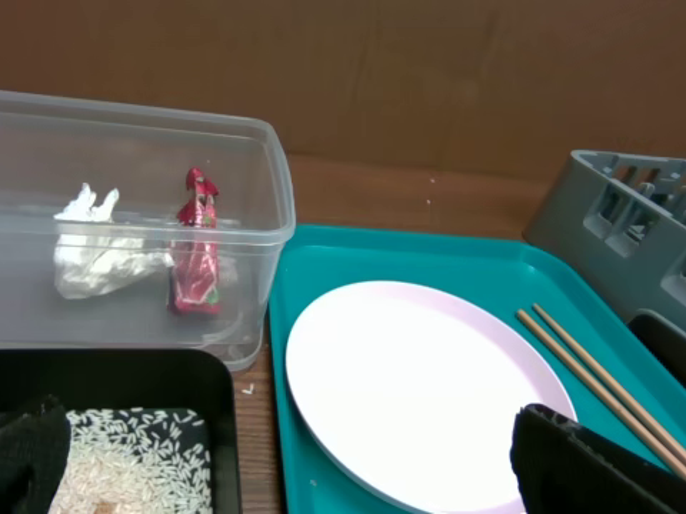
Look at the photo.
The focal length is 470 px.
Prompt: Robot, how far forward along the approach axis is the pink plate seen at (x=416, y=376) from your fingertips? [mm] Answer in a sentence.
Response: Looking down the gripper's axis, the fingertips are behind the pink plate seen at (x=416, y=376) by 178 millimeters.

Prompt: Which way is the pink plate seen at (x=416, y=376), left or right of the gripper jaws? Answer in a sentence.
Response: The pink plate seen at (x=416, y=376) is positioned to the gripper's right.

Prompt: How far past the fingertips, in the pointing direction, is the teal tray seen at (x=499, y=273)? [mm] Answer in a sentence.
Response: The axial distance from the jaws to the teal tray seen at (x=499, y=273) is 325 millimeters.

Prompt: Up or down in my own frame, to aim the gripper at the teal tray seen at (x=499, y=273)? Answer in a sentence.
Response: In gripper coordinates, the vertical direction toward the teal tray seen at (x=499, y=273) is down.

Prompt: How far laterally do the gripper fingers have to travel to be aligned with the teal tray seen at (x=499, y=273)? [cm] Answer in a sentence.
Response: With respect to the gripper tips, the lateral displacement of the teal tray seen at (x=499, y=273) is 19.9 centimeters to the right.

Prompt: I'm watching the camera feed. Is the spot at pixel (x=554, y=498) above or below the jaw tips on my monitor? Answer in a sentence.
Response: In the picture, the spot at pixel (x=554, y=498) is below the jaw tips.

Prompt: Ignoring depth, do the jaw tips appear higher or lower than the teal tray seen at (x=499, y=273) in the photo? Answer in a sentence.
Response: In the photo, the jaw tips appear lower than the teal tray seen at (x=499, y=273).

